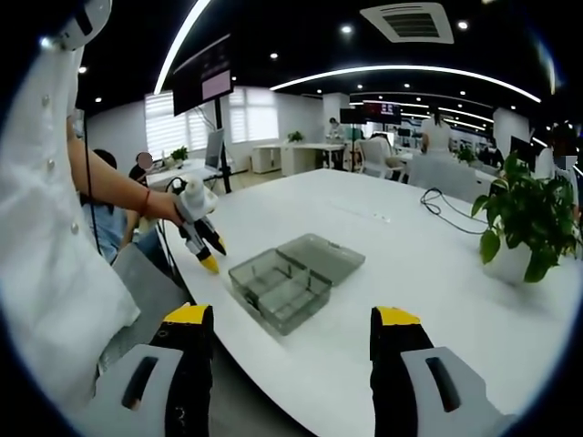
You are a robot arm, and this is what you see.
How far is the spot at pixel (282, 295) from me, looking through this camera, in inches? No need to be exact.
13 inches
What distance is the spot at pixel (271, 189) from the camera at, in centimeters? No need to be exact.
97 centimeters
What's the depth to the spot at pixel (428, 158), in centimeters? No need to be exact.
93 centimeters
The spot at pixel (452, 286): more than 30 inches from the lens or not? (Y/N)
N
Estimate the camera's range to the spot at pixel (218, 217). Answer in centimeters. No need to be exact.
69 centimeters
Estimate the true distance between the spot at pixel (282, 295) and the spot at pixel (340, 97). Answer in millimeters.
6443 millimeters
